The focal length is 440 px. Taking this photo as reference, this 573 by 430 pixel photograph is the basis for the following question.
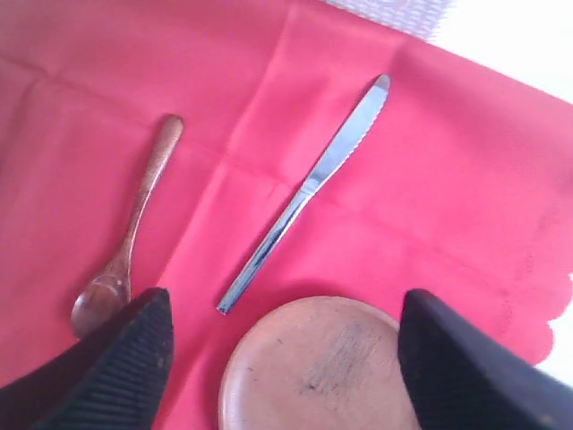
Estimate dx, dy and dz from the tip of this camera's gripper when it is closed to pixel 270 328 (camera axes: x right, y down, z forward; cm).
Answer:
(-1.1, 5.9, 19.3)

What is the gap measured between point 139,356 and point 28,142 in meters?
0.342

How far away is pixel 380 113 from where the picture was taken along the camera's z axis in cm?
32.8

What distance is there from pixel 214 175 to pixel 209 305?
99mm

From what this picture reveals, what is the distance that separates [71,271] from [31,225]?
0.051 metres

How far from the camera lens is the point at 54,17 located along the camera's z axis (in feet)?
1.208

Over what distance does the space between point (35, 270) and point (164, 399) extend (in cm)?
30.4

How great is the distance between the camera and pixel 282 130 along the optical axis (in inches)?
13.25

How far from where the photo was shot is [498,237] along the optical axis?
30.8cm

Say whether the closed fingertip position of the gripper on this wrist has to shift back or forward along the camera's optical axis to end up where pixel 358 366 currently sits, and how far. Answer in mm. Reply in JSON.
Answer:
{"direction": "forward", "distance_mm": 184}

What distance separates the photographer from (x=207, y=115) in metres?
0.346

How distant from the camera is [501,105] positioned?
0.310 metres

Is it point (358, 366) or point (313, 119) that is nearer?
point (358, 366)

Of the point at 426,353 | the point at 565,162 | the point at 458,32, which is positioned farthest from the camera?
the point at 458,32

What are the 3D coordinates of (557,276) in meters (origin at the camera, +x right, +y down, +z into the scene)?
(0.185, 0.054, 0.302)

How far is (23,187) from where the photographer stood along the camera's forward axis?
0.359 meters

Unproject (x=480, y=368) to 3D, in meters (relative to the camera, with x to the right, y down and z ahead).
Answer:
(0.035, 0.030, 0.079)

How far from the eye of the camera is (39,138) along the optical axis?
36.1 cm

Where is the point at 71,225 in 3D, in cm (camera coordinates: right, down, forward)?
(-16.9, 2.2, 35.2)

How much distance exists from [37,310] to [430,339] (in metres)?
0.343

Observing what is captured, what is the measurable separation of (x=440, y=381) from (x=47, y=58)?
391 millimetres

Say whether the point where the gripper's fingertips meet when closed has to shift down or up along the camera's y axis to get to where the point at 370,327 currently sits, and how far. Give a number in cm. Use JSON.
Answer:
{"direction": "down", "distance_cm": 5.5}

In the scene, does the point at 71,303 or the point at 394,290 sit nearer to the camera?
the point at 394,290

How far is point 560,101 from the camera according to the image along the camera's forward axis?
11.89 inches

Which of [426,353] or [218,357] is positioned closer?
[426,353]

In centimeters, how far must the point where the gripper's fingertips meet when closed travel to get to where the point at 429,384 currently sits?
3.9

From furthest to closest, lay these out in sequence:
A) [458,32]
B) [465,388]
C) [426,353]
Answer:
[458,32] > [426,353] > [465,388]
